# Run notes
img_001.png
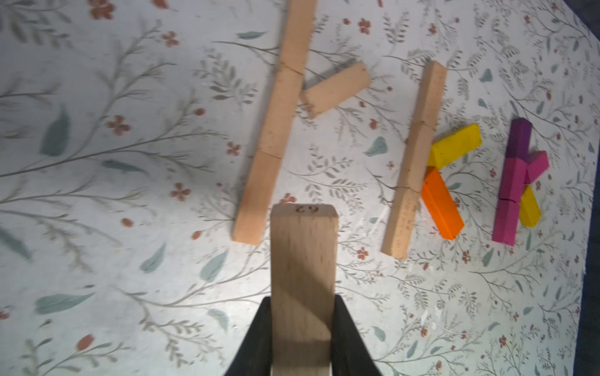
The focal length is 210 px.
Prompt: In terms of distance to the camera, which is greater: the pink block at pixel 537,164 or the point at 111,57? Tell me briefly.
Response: I'd go with the pink block at pixel 537,164.

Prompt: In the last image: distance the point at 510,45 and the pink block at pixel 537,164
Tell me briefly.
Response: roughly 178 mm

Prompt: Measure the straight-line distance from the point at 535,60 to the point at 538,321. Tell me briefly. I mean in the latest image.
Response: I get 417 mm.

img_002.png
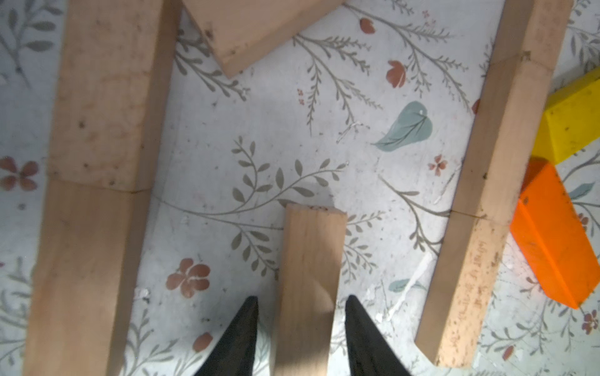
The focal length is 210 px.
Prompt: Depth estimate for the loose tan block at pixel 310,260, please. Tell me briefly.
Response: The camera is 80 mm from the loose tan block at pixel 310,260.

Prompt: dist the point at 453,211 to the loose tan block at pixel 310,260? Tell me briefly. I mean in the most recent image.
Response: Around 87 mm, point to point.

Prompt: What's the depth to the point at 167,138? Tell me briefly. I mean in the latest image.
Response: Estimated at 82 mm.

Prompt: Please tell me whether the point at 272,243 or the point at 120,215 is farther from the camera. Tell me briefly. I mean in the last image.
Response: That would be the point at 272,243.

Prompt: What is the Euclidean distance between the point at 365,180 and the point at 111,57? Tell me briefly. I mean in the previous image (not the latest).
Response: It's about 241 mm.

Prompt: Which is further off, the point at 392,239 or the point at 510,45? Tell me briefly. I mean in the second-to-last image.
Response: My answer is the point at 510,45.

